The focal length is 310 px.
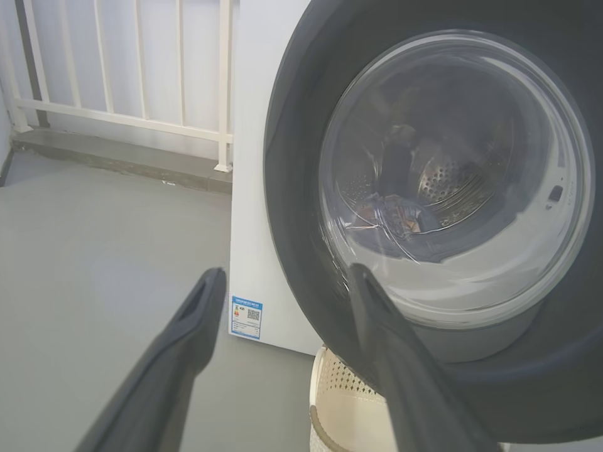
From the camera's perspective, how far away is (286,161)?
434 millimetres

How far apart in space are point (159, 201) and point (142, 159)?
0.775 ft

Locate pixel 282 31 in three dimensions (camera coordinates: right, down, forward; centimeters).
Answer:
(-2.4, -24.9, 38.2)

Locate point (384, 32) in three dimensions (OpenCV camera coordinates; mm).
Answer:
(97, -224, 347)

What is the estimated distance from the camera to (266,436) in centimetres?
51.6

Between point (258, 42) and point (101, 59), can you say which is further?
point (101, 59)

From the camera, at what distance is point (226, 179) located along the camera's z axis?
1235 millimetres

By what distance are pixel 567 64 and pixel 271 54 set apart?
0.344 meters

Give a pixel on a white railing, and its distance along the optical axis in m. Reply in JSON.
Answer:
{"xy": [145, 69], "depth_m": 1.110}

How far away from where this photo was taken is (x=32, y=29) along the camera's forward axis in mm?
1085

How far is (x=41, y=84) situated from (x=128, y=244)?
2.889 ft

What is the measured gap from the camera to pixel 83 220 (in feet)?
3.388

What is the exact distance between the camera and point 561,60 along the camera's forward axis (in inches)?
12.75

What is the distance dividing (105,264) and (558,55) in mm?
1027

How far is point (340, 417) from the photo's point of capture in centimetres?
55.8

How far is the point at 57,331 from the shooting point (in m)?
0.636

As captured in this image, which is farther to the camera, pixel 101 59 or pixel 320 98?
pixel 101 59

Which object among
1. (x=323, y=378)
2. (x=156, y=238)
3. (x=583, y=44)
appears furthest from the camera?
(x=156, y=238)
